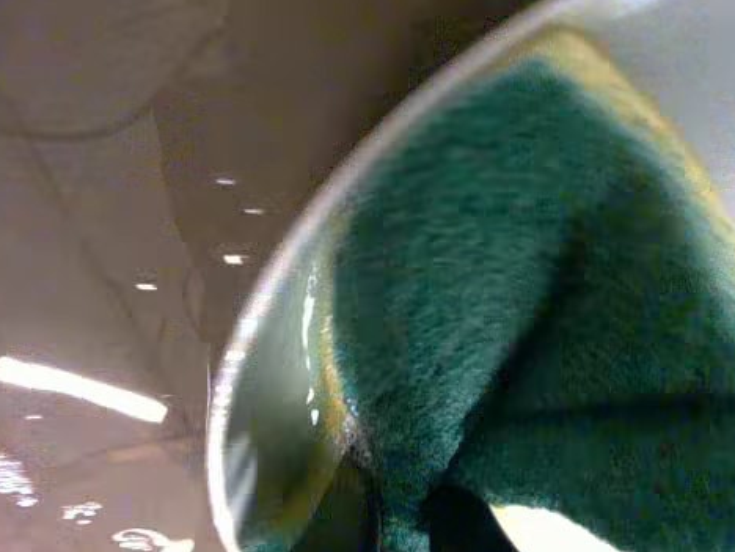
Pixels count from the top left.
Estimate how far from the lens the point at <18, 40> is. Answer in a sentence. From where the picture was taken, the point at <18, 40> is about 70 mm away.
Estimate how far from the lens the point at <231, 114> is. Answer in a sentence. From where the picture was taken, the point at <231, 114> is about 77 mm away.
Estimate how far from the lens the point at <5, 107> is. Answer in a sentence. From where the picture was taken, the point at <5, 107> is about 75 mm away.
